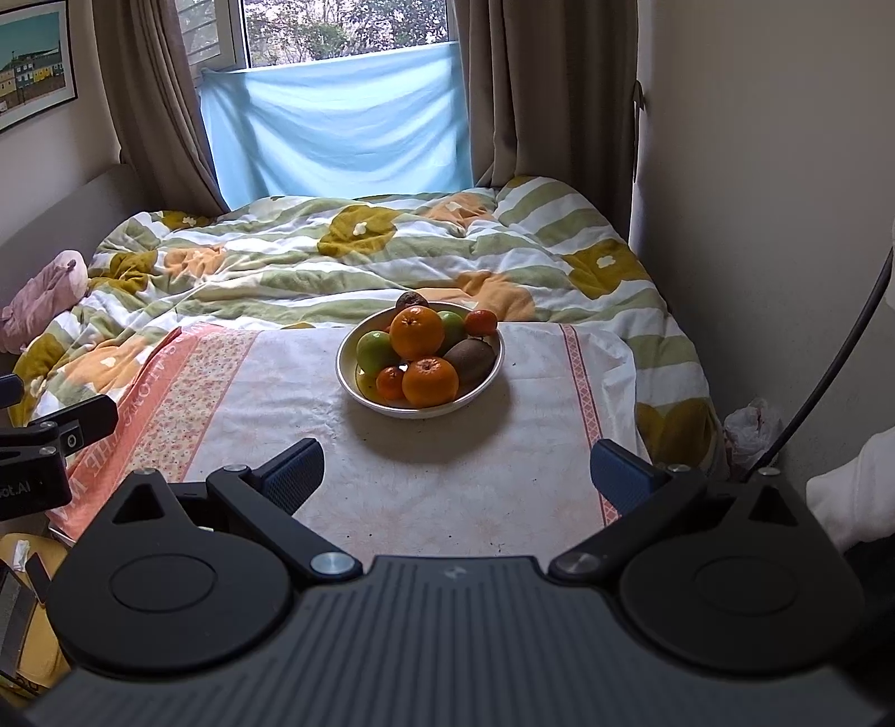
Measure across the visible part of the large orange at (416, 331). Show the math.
Actual span: about 5.9 cm
Edges: (390, 340), (442, 324)
Span in pixels = sqrt((442 - 390)^2 + (340 - 324)^2) = 54 px
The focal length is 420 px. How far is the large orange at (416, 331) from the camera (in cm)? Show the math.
Distance from the camera = focal length * actual span / span in pixels = 420 * 5.9 / 54 = 45.9 cm
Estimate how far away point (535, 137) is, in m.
1.225
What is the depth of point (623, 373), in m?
0.452
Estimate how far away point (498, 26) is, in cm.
101.3
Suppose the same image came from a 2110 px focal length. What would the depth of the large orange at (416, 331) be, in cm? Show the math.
Distance from the camera = focal length * actual span / span in pixels = 2110 * 5.9 / 54 = 230.5 cm
